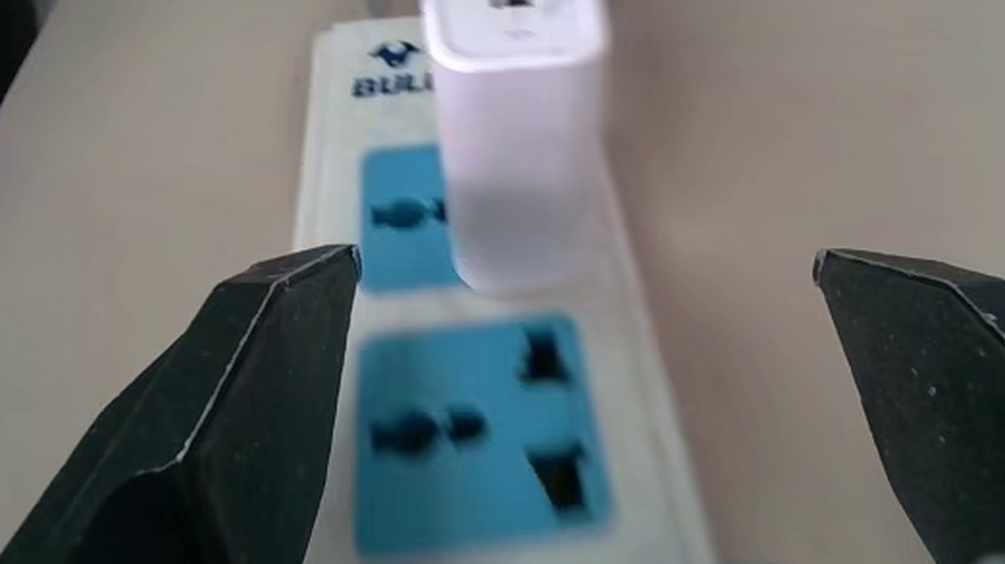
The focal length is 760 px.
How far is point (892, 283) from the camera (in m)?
0.086
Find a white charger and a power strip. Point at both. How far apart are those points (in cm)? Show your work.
White charger: at (511, 2), depth ~ 11.9 cm
Power strip: at (507, 432), depth ~ 12.1 cm
Gap in the image plane ~ 6.8 cm
Depth gap = 12.1 - 11.9 = 0.2 cm
Straight-line distance = sqrt(gap in the image plane**2 + depth gap**2) = sqrt(6.8**2 + 0.2**2) = 6.8 cm
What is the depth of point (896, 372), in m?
0.085
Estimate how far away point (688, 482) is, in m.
0.118
